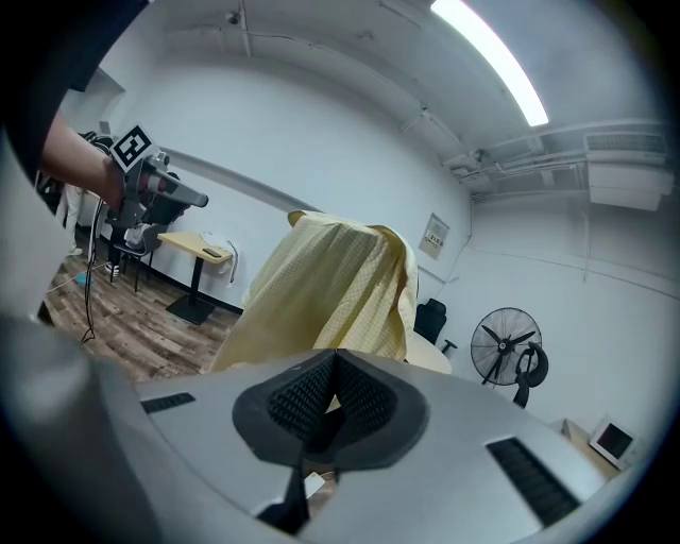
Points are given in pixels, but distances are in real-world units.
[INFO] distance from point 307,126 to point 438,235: 2.21 meters
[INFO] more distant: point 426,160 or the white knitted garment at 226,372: not in this picture
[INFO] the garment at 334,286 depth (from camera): 0.29 meters
